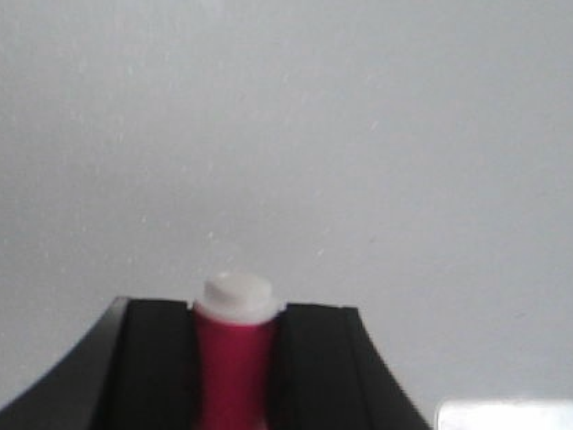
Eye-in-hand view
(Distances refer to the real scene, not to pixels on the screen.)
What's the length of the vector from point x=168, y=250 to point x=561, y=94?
10.9 cm.
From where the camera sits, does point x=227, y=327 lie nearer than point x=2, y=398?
Yep.
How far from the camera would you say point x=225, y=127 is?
17.3 cm.
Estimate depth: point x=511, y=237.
18.2 cm.
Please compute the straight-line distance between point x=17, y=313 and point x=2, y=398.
2.2 cm.
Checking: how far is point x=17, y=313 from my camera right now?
17.0 cm.
